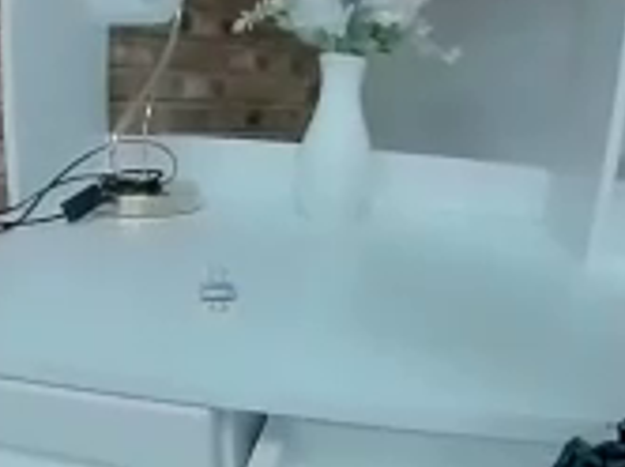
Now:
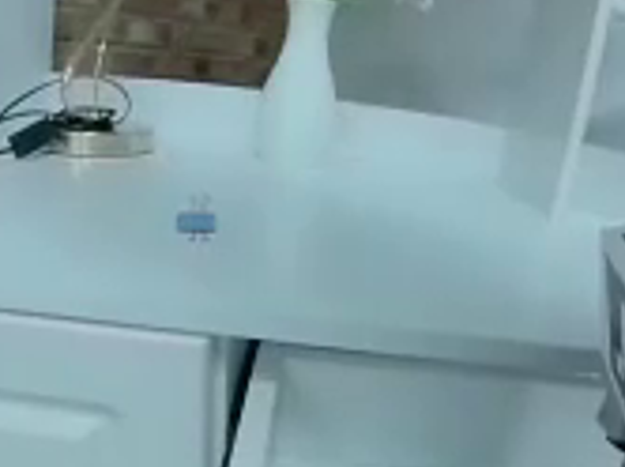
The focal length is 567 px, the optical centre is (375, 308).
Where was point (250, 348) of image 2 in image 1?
[256, 419]
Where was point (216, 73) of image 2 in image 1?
[267, 124]
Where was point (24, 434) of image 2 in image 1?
out of view
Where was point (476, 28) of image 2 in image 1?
[519, 66]
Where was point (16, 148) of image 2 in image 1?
[69, 213]
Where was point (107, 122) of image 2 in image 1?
[155, 183]
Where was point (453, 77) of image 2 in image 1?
[499, 116]
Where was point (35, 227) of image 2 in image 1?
[73, 298]
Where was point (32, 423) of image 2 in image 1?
out of view
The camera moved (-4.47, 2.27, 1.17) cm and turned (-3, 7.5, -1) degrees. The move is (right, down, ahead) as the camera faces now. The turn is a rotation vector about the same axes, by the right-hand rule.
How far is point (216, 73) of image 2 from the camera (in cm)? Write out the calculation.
In image 1: (267, 124)
Lens distortion: too large to triangulate
Depth ≈ 111.1 cm
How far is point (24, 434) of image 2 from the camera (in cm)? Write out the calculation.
In image 1: out of view, so can't triangulate
Depth ≈ 29.4 cm
